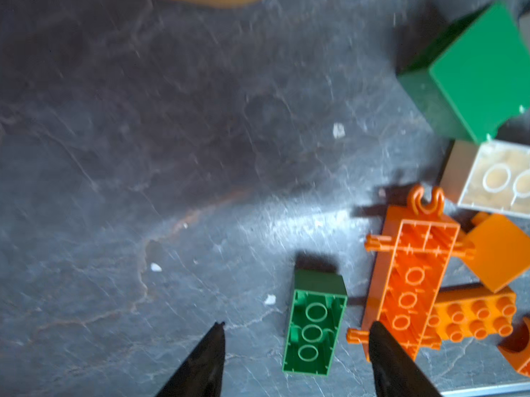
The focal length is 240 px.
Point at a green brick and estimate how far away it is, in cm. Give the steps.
Position in the image: (320, 297)
Opposite edges: (309, 373), (323, 272)
Apparent size = √((323 - 309)² + (373 - 272)²) = 102 px
True size ≈ 6.7 cm
Distance = focal length × true size / apparent size = 240 × 6.7 / 102 = 15.8 cm
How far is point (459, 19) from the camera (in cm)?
10.7
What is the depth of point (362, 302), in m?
0.171
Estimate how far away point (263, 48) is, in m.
0.118
